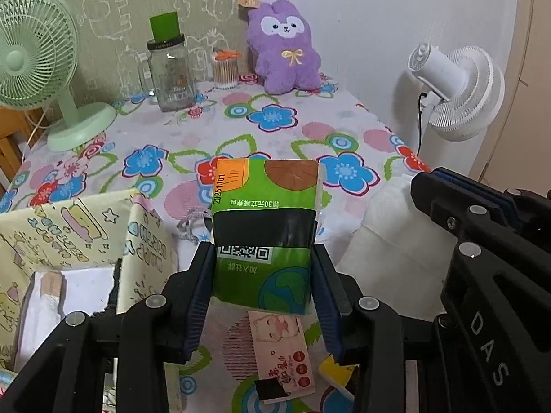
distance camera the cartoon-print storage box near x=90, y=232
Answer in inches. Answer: 8.0 in
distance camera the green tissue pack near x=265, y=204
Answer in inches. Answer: 4.8 in
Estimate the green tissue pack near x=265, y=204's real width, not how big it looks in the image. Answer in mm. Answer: 45 mm
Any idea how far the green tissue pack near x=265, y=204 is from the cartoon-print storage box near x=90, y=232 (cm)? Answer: 17.2 cm
